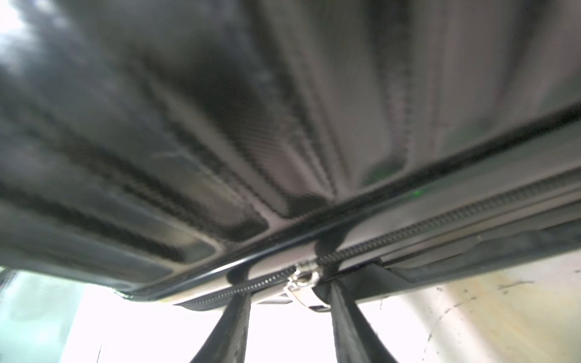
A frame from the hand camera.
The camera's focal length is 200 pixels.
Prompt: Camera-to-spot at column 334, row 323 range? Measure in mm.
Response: 87

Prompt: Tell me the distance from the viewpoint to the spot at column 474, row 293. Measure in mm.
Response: 137

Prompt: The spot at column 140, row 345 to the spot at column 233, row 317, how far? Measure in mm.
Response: 286

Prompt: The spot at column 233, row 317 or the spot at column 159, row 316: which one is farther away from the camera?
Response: spot at column 159, row 316

